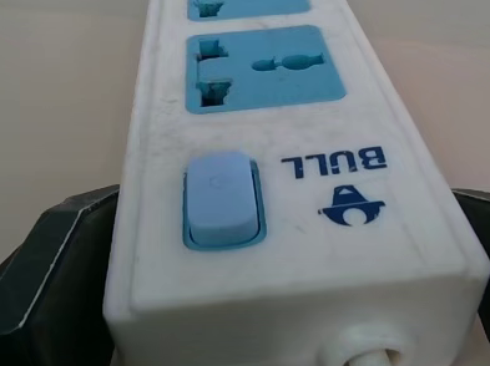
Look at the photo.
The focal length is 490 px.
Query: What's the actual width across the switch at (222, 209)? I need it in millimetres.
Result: 11 millimetres, roughly.
